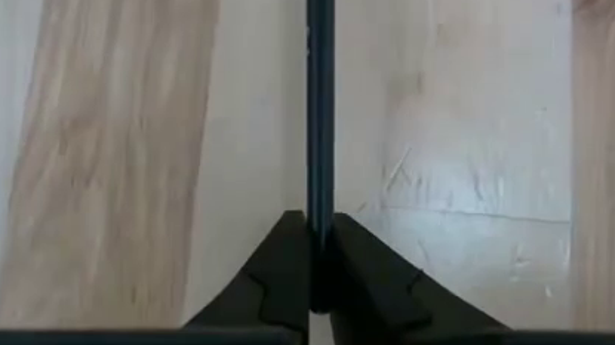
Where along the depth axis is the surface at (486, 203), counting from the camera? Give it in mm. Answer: Approximately 115 millimetres
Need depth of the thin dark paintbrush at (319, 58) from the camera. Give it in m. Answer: Approximately 0.118 metres
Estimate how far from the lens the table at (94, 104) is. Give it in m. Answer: Approximately 0.116 metres
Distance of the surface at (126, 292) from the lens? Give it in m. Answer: Approximately 0.111 metres
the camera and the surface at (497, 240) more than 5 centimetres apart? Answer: Yes
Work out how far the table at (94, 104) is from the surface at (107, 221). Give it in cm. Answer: Approximately 2.9 centimetres
